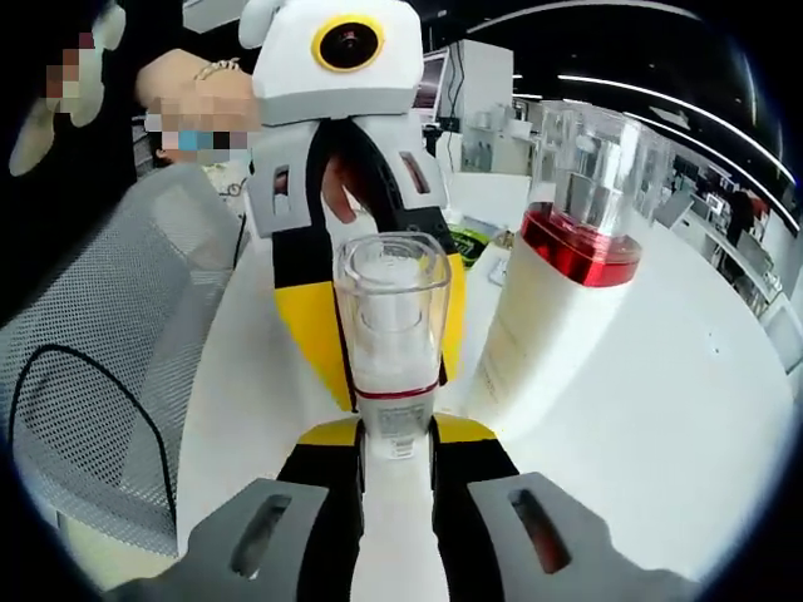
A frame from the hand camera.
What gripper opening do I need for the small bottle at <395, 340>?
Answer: 2.8 cm
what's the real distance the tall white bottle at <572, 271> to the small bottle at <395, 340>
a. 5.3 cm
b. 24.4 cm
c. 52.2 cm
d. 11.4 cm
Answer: a.
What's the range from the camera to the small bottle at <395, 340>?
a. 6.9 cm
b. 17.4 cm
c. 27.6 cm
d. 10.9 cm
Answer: a.
